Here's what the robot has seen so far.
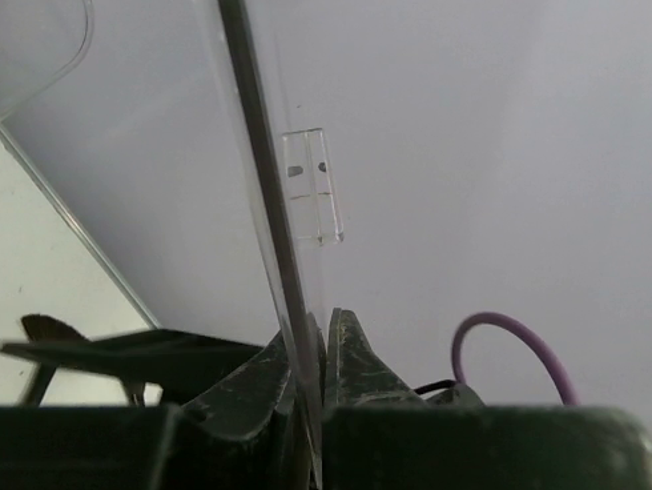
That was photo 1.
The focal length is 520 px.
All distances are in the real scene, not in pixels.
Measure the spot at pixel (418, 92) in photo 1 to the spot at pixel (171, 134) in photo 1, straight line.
About 31.2 cm, straight-line.
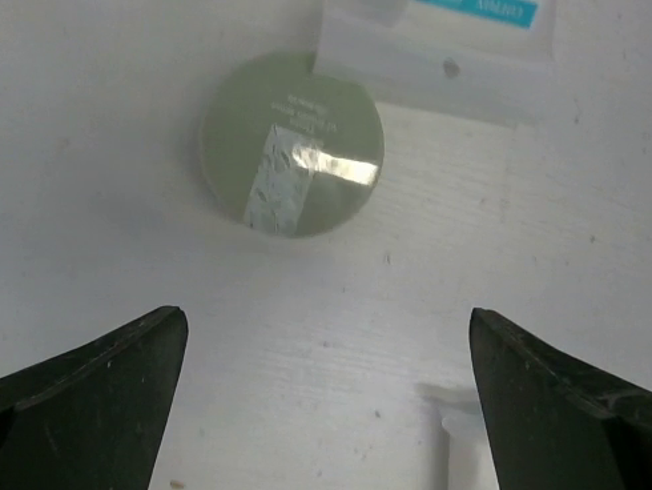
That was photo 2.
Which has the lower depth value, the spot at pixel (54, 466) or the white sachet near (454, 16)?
The spot at pixel (54, 466) is closest.
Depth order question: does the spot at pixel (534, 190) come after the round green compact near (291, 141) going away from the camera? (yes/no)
yes
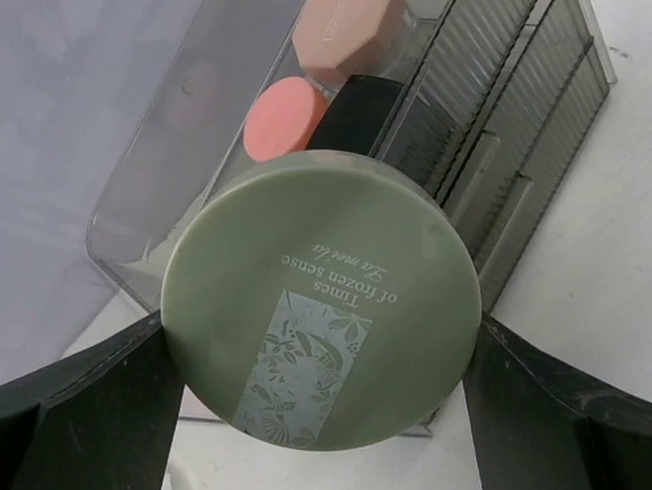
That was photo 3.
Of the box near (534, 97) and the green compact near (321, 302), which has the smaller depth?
The green compact is nearer the lens.
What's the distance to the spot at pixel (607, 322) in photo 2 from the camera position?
28.0 cm or so.
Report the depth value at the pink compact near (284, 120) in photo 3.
Around 30.0 cm.
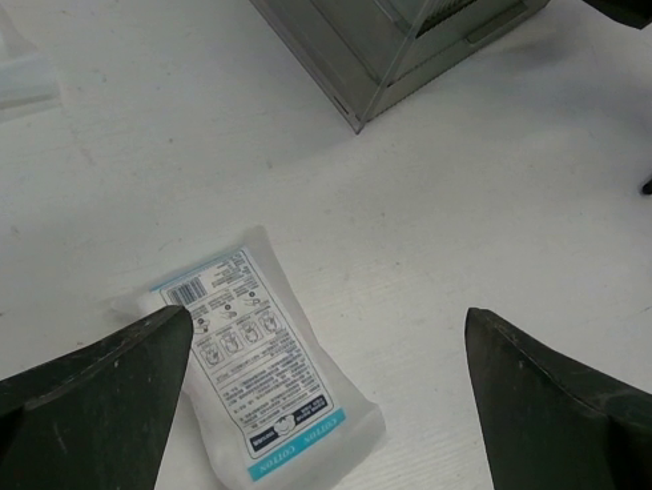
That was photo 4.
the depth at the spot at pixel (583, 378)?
Somewhere near 8.9 cm.
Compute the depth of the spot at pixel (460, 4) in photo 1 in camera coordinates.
The depth is 57.5 cm.
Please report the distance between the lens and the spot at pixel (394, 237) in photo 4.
The camera is 38.4 cm from the spot at pixel (394, 237) in photo 4.
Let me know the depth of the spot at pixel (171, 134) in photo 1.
I'd say 67.0 cm.
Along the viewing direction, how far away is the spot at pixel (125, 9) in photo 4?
Depth: 39.1 cm.
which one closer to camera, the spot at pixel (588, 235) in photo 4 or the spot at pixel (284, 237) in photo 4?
Closer: the spot at pixel (284, 237) in photo 4
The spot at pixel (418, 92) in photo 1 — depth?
Around 61.5 cm.
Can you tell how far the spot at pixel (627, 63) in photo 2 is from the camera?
It's about 26.2 cm away.
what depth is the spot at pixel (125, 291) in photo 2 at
Approximately 24.2 cm.
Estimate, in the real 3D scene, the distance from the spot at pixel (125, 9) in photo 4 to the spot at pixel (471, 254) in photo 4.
31.4 cm
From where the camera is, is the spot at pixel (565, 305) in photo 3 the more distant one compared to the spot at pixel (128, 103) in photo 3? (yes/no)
no
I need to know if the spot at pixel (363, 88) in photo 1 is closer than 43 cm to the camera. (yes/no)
no
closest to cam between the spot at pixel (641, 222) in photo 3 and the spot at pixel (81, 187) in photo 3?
The spot at pixel (641, 222) in photo 3 is nearer the lens.
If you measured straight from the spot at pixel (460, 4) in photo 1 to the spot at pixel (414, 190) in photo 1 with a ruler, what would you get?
Estimated: 21.5 cm.
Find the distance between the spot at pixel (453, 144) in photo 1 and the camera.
About 63.3 cm from the camera.
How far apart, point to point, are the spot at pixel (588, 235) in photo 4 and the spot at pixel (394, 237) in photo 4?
They're about 17.2 cm apart.
